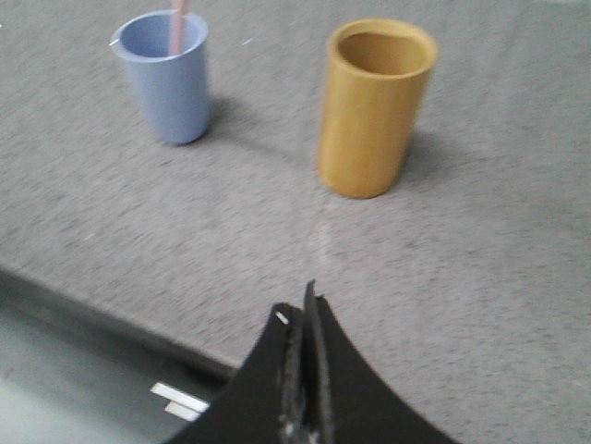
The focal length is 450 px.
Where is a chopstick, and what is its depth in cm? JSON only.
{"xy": [177, 19], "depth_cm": 35.3}
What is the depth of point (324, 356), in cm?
8.5
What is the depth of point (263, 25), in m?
0.618
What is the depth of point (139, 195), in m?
0.428
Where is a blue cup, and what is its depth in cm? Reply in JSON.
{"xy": [166, 82], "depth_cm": 39.6}
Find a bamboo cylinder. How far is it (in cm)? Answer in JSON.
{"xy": [373, 111], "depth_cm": 34.4}
